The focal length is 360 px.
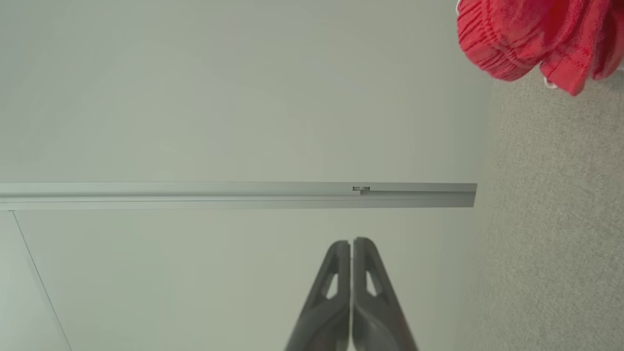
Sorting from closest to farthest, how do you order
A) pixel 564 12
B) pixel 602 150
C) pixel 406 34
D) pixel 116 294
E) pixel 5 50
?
1. pixel 564 12
2. pixel 602 150
3. pixel 406 34
4. pixel 5 50
5. pixel 116 294

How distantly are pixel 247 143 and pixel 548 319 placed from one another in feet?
1.98

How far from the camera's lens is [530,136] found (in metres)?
0.26

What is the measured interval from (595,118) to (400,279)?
26.10 inches

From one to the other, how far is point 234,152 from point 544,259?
1.972 feet

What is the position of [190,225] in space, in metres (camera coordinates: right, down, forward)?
(-0.268, 0.110, 0.810)

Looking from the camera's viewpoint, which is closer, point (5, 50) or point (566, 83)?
point (566, 83)

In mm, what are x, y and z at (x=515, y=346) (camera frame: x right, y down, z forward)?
(161, 136, 259)

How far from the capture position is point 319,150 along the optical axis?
714 mm

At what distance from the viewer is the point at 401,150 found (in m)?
0.70

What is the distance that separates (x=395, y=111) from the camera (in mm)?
676

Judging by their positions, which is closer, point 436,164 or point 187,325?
point 436,164

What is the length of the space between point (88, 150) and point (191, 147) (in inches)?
8.27

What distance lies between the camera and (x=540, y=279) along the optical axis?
23.0 centimetres

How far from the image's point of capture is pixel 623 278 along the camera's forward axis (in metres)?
0.16

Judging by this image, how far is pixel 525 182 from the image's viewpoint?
26.7cm

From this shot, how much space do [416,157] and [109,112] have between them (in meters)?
0.59

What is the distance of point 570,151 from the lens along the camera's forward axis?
0.21 meters

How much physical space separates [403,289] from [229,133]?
0.51 m

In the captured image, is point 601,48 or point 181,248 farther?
point 181,248

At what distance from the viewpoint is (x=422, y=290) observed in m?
0.81

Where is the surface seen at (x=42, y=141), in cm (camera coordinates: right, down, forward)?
(-53.3, -6.5, 76.3)

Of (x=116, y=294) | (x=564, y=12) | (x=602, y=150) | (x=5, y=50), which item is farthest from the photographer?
(x=116, y=294)
